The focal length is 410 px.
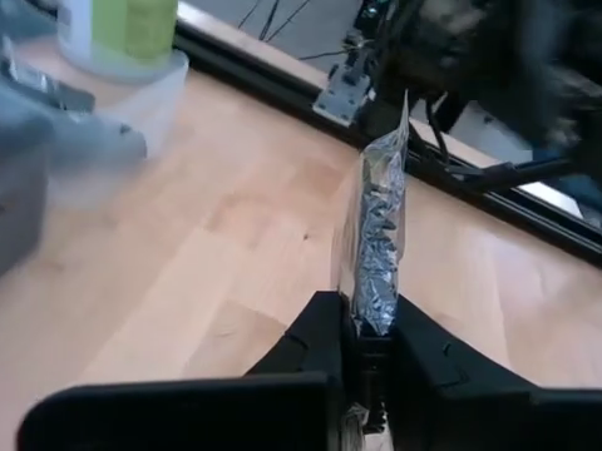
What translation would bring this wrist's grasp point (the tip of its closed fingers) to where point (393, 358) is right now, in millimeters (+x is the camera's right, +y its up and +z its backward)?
(2, -6, 30)

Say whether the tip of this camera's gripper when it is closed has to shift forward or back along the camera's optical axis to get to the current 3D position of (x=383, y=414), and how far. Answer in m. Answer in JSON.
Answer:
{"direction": "back", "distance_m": 0.030}

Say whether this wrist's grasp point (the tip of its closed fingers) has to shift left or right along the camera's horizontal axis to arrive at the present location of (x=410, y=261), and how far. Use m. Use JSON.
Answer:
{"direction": "right", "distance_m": 0.089}

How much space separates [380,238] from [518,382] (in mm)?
37

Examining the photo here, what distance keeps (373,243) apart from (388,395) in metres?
0.030

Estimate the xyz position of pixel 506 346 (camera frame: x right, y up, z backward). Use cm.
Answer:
(18.0, -10.6, -34.3)

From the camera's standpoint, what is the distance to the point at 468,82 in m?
0.204

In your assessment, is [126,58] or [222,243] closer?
[222,243]

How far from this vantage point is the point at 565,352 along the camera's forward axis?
365mm

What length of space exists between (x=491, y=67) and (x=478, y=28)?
20 mm

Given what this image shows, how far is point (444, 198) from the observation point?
1.614ft

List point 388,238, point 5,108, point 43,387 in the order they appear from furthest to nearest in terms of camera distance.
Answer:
point 5,108
point 43,387
point 388,238

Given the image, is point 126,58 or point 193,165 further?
point 126,58

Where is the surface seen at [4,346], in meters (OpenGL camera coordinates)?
(-0.155, -0.063, -0.218)

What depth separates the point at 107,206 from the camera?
307 mm

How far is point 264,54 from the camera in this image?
1.913 feet

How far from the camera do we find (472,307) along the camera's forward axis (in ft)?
1.198

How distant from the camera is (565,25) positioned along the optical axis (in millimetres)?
195

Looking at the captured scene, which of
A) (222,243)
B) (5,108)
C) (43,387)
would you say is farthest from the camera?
(222,243)

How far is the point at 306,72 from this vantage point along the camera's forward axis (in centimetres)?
58.7

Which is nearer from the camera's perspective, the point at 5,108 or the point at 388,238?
the point at 388,238

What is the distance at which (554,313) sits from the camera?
40.3cm

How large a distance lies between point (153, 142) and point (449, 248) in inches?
12.00

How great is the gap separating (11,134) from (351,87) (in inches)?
16.38

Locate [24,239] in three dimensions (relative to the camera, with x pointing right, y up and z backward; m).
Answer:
(-0.160, -0.008, -0.241)

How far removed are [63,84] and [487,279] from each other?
42.4 cm

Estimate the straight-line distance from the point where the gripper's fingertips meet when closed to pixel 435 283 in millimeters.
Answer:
287
